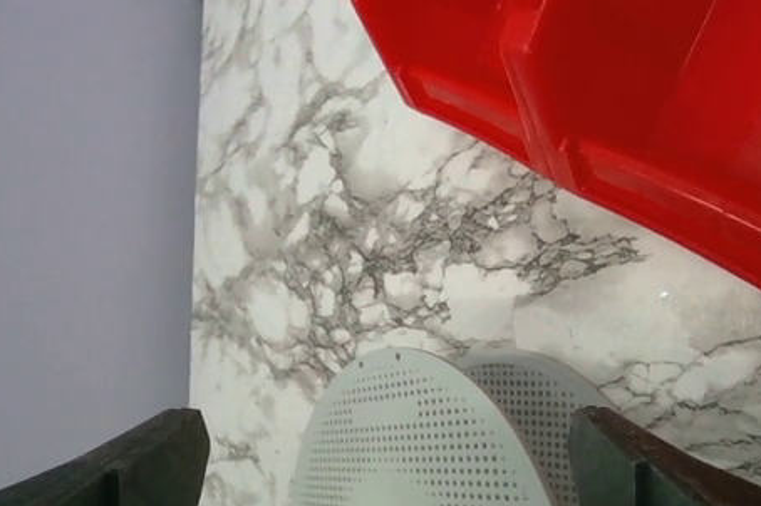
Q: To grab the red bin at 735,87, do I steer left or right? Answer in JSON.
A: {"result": "right"}
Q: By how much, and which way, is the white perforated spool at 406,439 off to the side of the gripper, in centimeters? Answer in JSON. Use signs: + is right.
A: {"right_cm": 0.4}
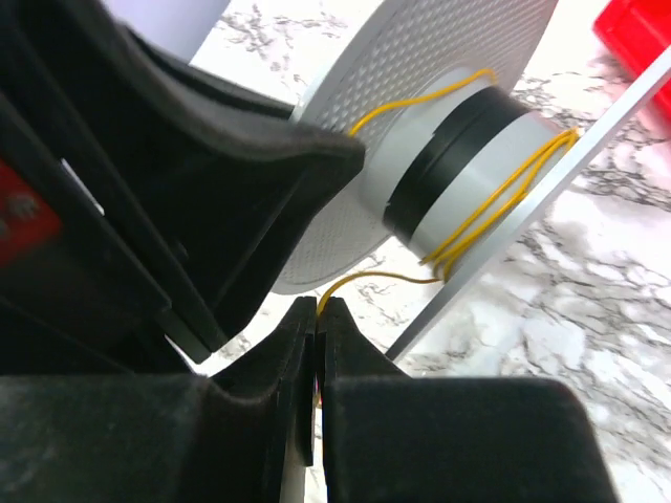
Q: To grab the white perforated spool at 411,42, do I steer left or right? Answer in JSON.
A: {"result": "right"}
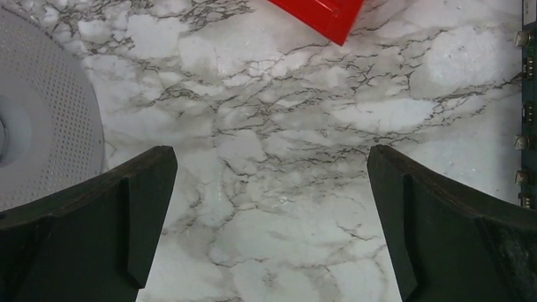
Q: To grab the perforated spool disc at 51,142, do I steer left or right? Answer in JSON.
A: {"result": "left"}
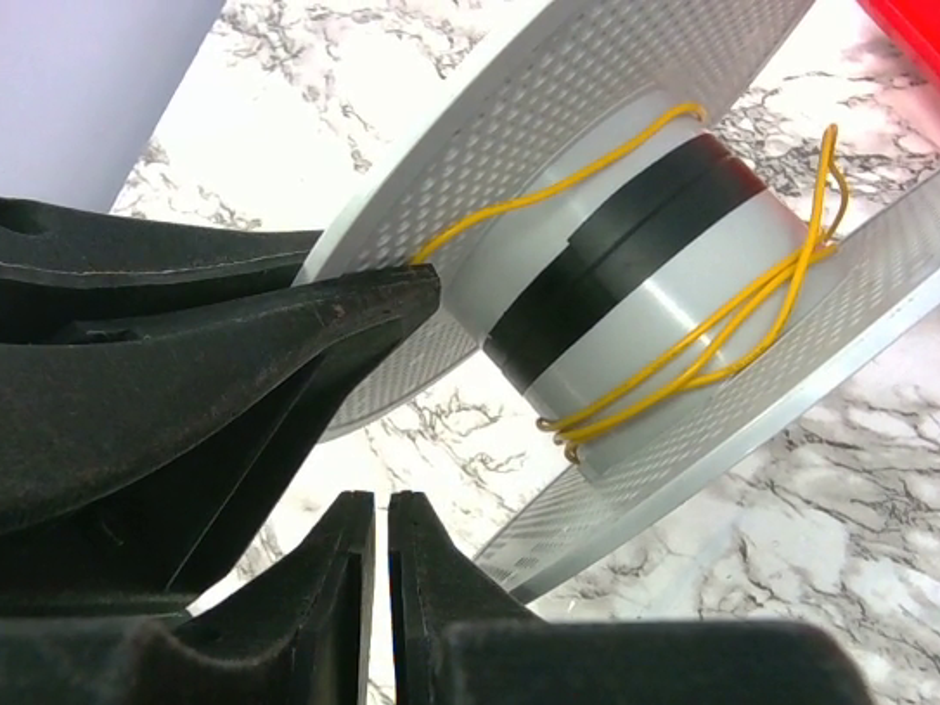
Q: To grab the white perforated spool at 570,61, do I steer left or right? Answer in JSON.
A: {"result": "right"}
